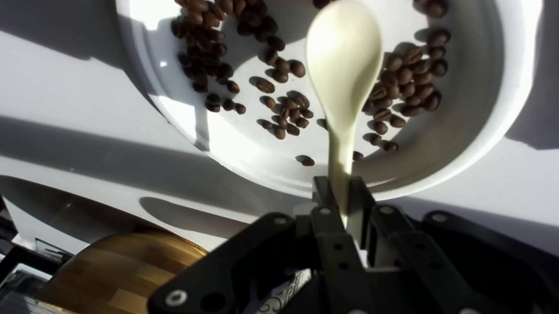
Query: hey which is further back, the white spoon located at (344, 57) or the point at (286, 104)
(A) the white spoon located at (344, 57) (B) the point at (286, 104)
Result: B
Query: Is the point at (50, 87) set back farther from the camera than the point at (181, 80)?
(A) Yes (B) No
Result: A
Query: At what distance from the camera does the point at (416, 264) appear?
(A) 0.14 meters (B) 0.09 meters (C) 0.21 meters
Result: B
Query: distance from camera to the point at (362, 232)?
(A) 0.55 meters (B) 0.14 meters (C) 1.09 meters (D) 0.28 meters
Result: B
